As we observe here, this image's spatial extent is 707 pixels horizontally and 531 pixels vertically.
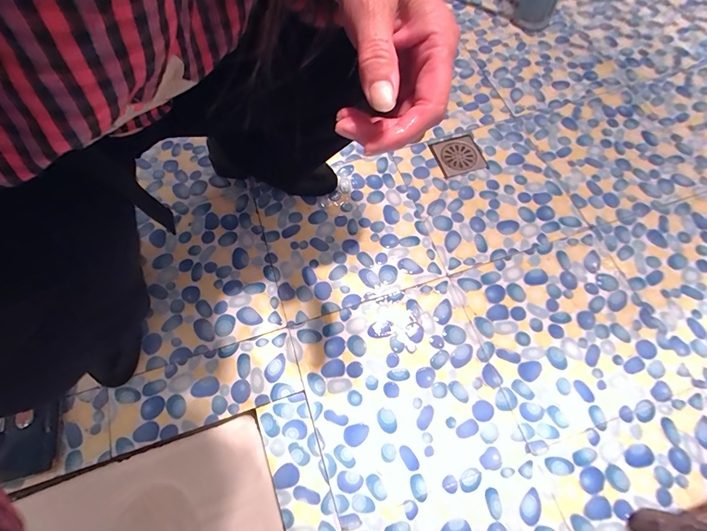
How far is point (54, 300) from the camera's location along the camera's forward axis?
549 mm

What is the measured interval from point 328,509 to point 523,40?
1130 mm

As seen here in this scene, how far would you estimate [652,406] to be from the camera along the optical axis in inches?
21.02

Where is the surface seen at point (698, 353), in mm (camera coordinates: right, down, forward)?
(574, 147, 565)

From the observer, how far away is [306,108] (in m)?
0.545

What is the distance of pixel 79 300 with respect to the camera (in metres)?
0.566

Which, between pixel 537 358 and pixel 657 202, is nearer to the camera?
pixel 537 358

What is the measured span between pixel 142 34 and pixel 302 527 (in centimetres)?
57.0

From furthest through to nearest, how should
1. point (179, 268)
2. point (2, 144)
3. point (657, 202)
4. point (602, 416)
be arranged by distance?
point (657, 202) > point (179, 268) > point (602, 416) > point (2, 144)

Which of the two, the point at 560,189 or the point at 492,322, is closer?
the point at 492,322

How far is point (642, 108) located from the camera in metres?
0.814

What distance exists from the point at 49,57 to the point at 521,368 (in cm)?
63.4

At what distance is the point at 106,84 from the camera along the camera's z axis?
0.179 meters

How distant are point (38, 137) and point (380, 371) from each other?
1.616 feet

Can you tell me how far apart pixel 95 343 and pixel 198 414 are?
214 mm

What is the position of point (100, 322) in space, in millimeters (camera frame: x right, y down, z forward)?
(-429, 96, 570)

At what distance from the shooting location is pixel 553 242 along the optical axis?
64.3cm

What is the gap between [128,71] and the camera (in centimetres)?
18.3

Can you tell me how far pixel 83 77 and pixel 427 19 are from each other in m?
0.185

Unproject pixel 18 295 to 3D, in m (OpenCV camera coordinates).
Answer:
(-0.526, 0.047, 0.527)

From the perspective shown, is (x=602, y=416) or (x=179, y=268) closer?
(x=602, y=416)

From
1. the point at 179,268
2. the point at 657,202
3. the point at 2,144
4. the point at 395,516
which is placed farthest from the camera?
the point at 657,202

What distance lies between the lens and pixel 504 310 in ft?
1.949
